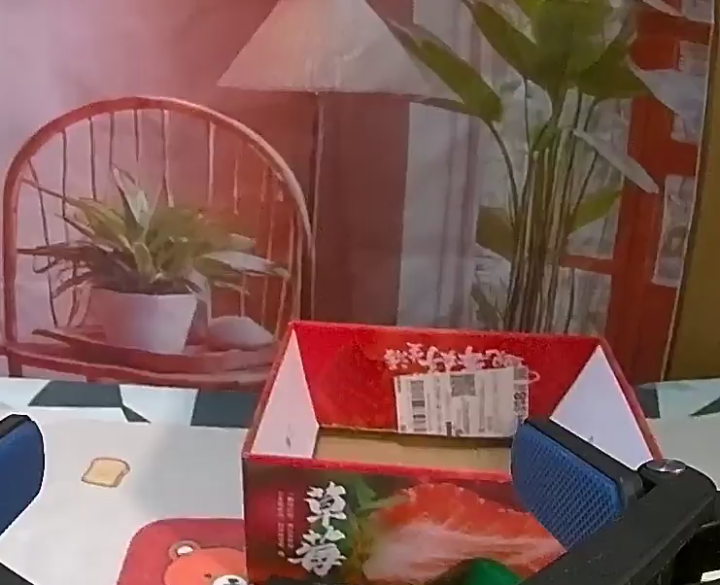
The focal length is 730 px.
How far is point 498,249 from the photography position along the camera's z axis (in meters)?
0.89

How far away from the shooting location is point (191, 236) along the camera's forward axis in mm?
865

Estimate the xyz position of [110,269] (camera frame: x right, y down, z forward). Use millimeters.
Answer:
(-316, -27, 878)

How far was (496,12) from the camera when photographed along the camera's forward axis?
2.536 feet

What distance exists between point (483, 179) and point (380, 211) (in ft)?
0.43

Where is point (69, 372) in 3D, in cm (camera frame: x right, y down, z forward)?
(-39.7, 11.6, 93.5)

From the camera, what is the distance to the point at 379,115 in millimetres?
817

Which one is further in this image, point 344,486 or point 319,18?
point 319,18

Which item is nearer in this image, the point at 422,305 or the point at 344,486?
the point at 344,486

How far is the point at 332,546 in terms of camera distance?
50.7 cm

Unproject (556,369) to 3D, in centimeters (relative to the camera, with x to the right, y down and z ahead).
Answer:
(18.9, 7.5, 67.6)

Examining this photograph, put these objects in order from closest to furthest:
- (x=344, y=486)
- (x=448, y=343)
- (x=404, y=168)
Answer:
(x=344, y=486)
(x=448, y=343)
(x=404, y=168)

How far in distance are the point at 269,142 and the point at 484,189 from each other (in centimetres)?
26.3

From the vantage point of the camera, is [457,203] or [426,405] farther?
[457,203]

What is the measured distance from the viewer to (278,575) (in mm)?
523

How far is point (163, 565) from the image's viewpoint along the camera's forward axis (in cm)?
54.4

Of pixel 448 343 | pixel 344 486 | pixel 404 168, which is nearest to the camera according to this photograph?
pixel 344 486

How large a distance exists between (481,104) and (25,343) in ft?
2.21

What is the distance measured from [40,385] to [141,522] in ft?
0.94

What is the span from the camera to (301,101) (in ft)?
2.64

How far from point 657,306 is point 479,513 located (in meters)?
0.55

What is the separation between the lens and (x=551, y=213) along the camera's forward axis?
2.851ft

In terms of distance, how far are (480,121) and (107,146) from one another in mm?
445
